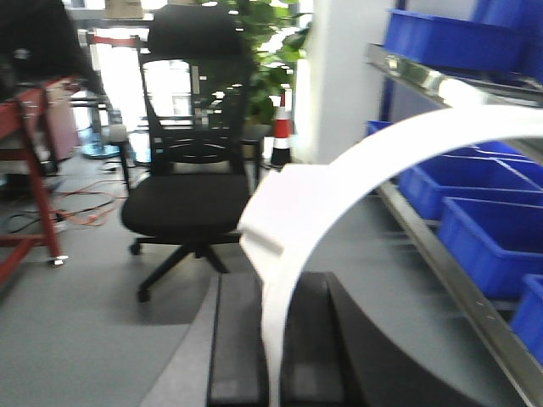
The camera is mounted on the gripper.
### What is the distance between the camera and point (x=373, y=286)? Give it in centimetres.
The depth is 175.9 cm.

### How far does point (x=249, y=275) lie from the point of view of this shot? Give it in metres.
0.099 m or so.

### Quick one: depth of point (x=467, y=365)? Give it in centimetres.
140.5 cm.

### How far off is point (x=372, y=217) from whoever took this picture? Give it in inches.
Approximately 88.3 in.

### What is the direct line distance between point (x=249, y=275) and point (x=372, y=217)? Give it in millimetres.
2214 mm or so.

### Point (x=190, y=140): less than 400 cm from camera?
Yes

